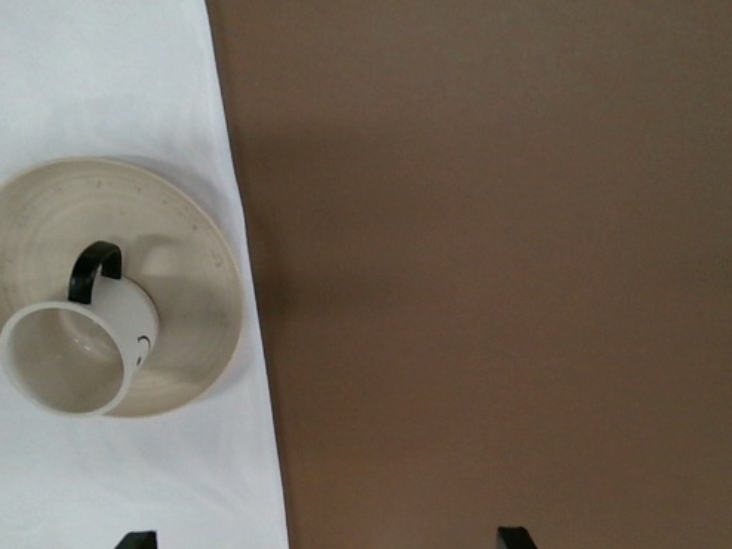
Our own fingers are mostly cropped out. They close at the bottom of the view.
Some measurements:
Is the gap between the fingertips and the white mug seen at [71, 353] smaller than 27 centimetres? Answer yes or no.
no
